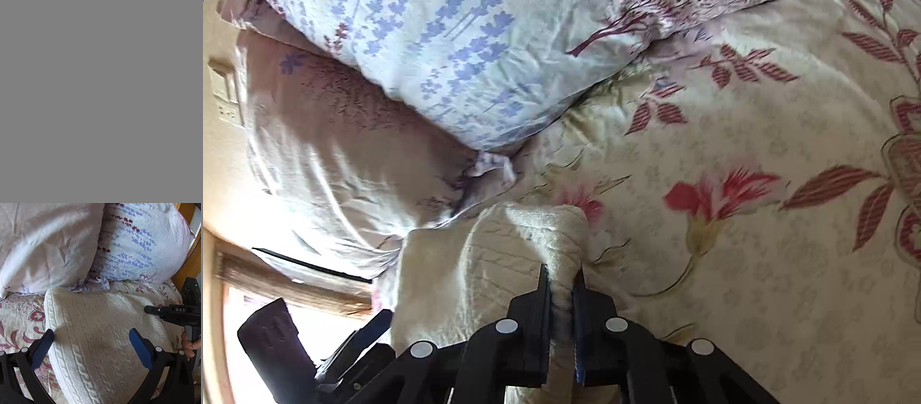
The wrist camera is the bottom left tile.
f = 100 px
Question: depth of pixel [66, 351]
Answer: approximately 3.5 inches

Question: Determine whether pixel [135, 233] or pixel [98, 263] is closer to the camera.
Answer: pixel [135, 233]

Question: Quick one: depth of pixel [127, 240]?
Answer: approximately 5.0 inches

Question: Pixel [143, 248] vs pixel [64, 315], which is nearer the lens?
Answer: pixel [64, 315]

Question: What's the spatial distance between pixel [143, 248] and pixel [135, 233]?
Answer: approximately 1.3 inches

